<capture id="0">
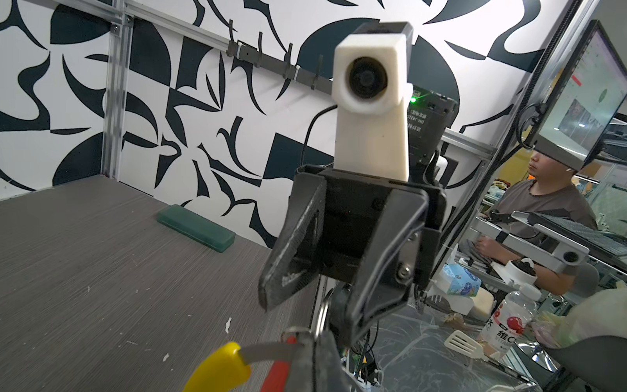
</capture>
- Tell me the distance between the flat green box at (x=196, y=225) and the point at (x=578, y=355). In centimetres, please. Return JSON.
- {"estimate_cm": 145.4}
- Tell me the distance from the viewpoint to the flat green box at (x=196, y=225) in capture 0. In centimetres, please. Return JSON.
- {"estimate_cm": 67.9}
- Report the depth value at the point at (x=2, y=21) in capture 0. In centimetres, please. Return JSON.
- {"estimate_cm": 49.7}
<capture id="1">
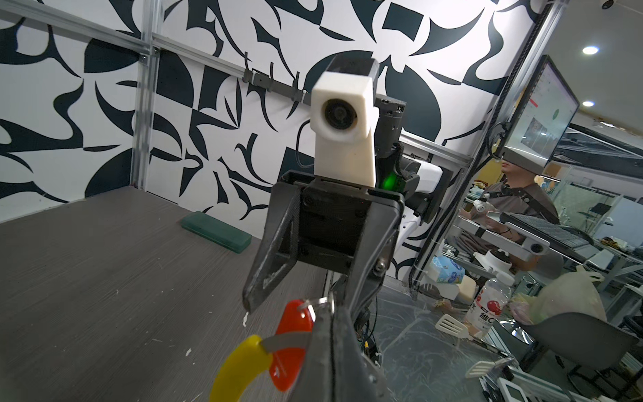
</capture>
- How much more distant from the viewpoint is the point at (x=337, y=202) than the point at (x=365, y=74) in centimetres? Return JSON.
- {"estimate_cm": 4.2}
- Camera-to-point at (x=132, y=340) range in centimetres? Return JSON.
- {"estimate_cm": 40.2}
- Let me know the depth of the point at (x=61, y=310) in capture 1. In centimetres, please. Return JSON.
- {"estimate_cm": 41.0}
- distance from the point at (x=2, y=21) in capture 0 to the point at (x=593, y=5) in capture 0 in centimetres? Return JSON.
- {"estimate_cm": 116.5}
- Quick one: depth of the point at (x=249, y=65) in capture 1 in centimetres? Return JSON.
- {"estimate_cm": 68.0}
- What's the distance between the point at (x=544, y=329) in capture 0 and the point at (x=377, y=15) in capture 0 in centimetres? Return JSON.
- {"estimate_cm": 135.1}
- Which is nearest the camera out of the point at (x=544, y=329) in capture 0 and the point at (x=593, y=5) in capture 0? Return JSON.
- {"estimate": "point at (x=593, y=5) in capture 0"}
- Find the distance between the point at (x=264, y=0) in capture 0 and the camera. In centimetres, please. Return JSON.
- {"estimate_cm": 64.9}
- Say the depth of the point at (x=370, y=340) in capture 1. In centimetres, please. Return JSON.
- {"estimate_cm": 54.8}
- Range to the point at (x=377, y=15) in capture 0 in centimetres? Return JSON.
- {"estimate_cm": 62.7}
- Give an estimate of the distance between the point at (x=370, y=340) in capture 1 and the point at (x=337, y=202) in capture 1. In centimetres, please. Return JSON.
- {"estimate_cm": 50.1}
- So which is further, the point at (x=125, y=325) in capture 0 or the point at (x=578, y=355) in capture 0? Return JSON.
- {"estimate": "point at (x=578, y=355) in capture 0"}
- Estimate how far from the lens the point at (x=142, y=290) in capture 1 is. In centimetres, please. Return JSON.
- {"estimate_cm": 48.3}
